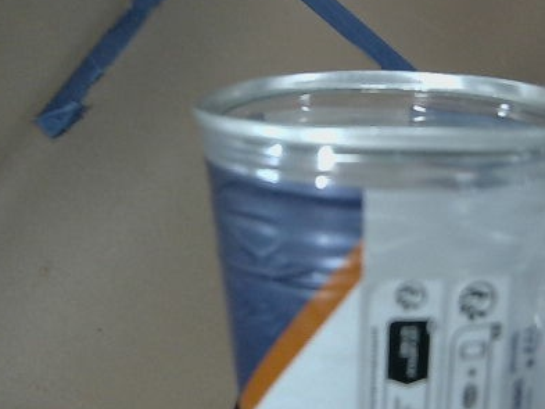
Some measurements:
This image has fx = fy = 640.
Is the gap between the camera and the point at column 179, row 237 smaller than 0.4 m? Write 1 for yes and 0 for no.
1
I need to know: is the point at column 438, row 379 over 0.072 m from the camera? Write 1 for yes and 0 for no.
1
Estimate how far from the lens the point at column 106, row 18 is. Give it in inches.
11.0 in.
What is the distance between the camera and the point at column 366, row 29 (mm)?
274 mm.
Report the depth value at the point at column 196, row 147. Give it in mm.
284 mm.
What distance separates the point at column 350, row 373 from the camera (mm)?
108 mm.
